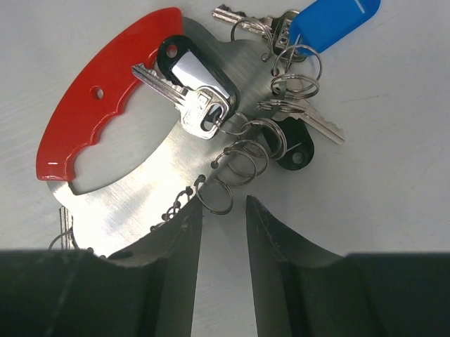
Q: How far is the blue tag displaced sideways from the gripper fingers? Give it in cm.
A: Right 5.4cm
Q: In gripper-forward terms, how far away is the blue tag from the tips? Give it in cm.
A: 7.0cm
